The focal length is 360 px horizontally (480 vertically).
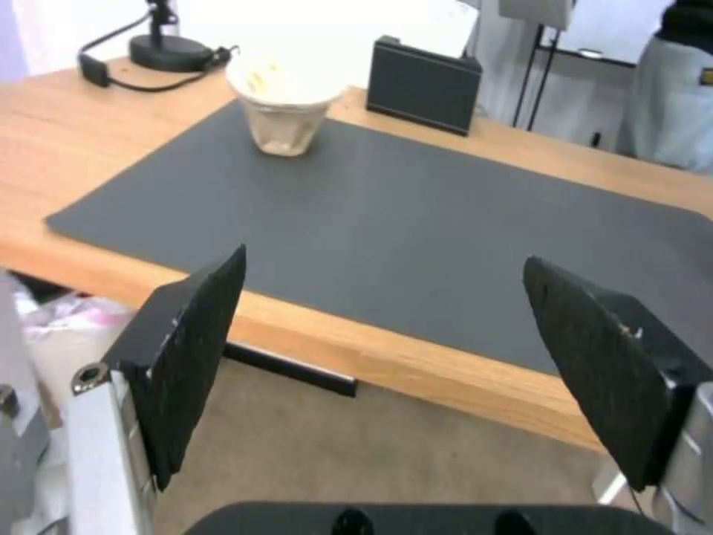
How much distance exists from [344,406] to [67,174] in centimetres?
107.7

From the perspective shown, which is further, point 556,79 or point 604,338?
point 556,79

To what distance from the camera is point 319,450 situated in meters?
1.160

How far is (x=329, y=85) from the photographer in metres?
0.470

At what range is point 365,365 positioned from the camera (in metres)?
0.262

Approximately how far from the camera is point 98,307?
0.855 m

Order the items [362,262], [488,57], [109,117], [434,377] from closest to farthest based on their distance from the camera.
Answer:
[434,377], [362,262], [109,117], [488,57]

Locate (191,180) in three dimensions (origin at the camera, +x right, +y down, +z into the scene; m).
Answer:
(-0.167, -0.069, 0.364)

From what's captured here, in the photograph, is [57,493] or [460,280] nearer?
[57,493]

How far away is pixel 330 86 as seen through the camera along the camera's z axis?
470 millimetres

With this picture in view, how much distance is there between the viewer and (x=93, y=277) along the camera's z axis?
26.6cm

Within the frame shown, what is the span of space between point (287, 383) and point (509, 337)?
1.128 m

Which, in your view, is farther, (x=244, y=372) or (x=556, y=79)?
(x=556, y=79)

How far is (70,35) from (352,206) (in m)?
0.767

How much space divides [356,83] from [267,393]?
843 mm

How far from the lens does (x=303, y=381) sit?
1333 millimetres

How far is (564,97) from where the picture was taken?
268.7 cm

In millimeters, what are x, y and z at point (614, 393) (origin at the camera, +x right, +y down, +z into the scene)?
(62, 22, 87)

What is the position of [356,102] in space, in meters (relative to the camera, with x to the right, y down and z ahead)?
(-0.001, -0.245, 0.695)

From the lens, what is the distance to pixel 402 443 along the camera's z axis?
4.024ft

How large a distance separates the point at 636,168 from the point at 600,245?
43.5cm

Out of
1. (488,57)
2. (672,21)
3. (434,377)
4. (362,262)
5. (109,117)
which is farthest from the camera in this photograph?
(488,57)

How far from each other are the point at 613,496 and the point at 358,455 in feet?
2.746
